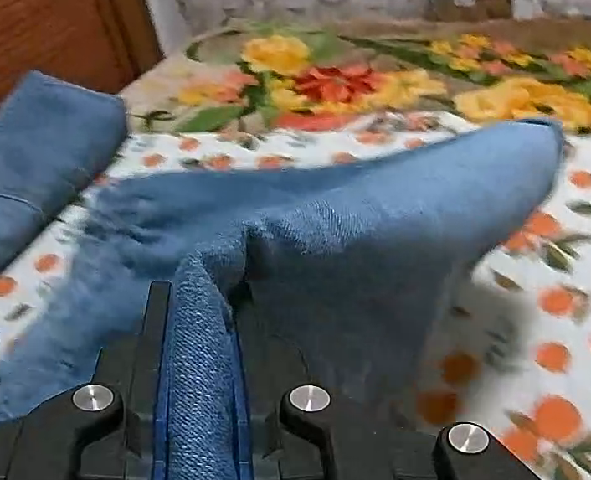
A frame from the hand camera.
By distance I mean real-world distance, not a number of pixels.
As the crow flies, the point at (38, 461) to the point at (95, 453) is one centimetre.
The distance from the camera to the point at (38, 461) is six centimetres.
The z-distance from the camera to the point at (23, 456) is six centimetres.
In this image, the depth of the point at (144, 407) is roughly eight centimetres.
In camera coordinates, the point at (414, 456) has a depth of seven centimetres.
Relative to the camera, the point at (47, 446) sits at a depth of six centimetres.
The scene depth at the point at (95, 453) is seven centimetres.
